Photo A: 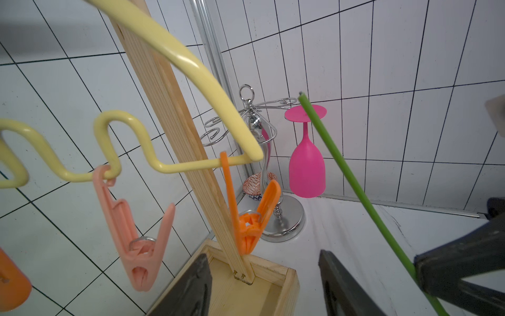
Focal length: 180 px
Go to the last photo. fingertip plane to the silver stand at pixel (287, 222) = 276 millimetres.
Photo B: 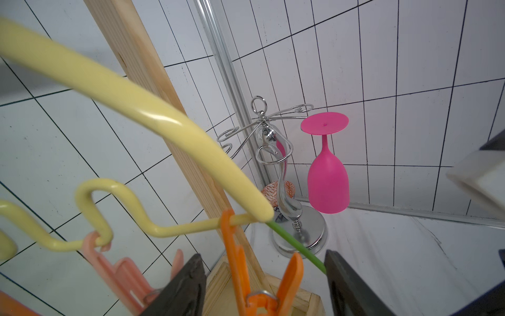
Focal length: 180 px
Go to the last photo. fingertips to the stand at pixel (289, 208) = 329 millimetres.
